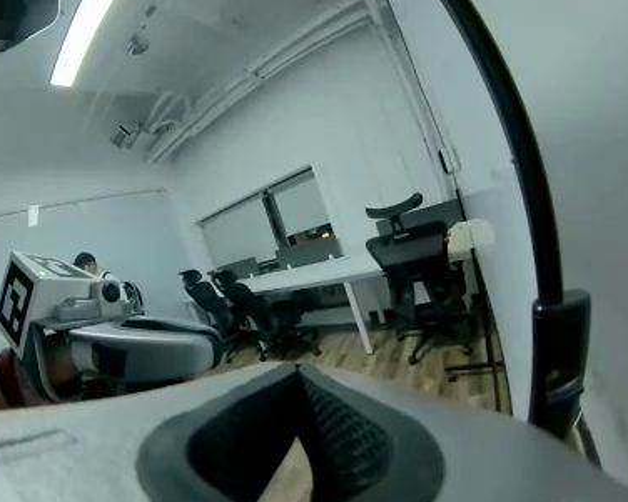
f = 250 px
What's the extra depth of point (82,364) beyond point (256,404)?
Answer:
32 millimeters
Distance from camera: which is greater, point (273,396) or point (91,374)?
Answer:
point (91,374)
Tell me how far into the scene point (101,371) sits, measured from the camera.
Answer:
119 millimeters
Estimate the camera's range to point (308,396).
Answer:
100 millimeters
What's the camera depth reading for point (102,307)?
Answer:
168 millimeters
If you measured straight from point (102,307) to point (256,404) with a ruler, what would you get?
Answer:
174 millimeters
